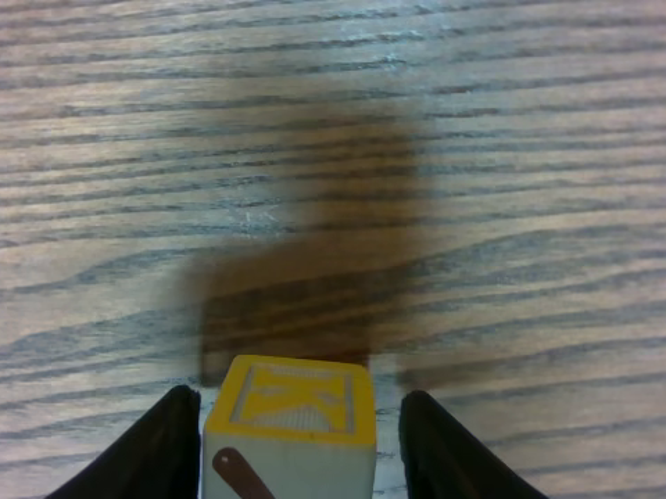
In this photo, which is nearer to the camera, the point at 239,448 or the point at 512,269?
the point at 239,448

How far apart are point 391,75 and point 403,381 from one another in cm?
6.8

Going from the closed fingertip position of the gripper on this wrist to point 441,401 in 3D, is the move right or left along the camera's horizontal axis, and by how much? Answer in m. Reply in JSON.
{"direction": "right", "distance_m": 0.030}

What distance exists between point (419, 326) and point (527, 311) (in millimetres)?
24

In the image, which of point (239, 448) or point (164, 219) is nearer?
point (239, 448)

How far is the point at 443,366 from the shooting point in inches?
4.12

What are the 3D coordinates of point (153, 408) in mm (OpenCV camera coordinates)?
(-33, 29, 81)

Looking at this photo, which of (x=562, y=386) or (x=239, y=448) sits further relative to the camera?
(x=562, y=386)

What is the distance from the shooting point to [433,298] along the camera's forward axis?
0.101m

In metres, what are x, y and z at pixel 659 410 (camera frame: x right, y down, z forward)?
(0.076, 0.037, 0.107)

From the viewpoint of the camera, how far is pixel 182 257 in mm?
99

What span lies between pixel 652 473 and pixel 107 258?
138 millimetres

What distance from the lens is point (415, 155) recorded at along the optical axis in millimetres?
94

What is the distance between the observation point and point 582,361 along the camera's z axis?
0.343 ft

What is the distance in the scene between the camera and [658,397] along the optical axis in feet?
0.349

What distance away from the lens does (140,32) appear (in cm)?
8.9

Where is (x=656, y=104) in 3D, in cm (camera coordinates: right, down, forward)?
(6.5, -2.9, 9.2)

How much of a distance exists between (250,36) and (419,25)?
3.4 centimetres

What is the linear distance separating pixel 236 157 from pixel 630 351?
0.321 feet

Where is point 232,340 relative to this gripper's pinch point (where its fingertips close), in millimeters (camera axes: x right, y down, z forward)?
(-19, -13, 8)

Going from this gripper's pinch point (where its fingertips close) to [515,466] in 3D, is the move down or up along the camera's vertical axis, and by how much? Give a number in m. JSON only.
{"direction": "down", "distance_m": 0.018}

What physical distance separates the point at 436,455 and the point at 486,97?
2.67 inches

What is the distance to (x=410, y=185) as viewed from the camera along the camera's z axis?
9.6 cm

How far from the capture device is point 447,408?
10.7 cm

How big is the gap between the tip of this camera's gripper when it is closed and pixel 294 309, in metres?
0.022
